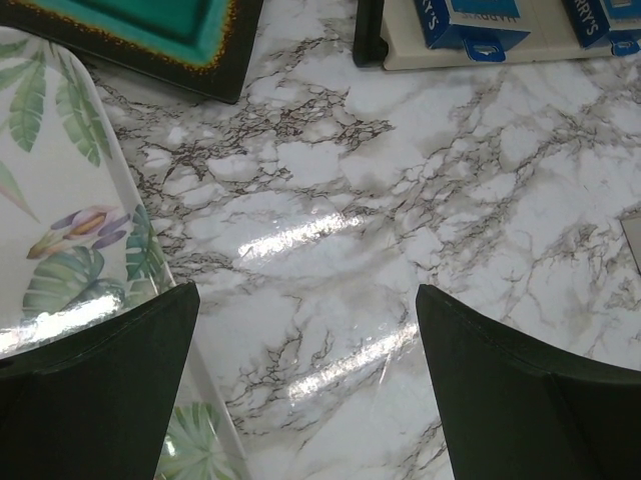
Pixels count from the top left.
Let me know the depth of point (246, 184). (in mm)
314 mm
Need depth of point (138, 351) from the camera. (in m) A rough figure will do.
0.10 m
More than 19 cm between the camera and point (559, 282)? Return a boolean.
true
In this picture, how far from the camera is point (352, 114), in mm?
366 mm
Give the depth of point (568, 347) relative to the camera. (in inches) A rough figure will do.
17 in
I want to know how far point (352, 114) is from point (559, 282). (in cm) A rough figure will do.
30 cm
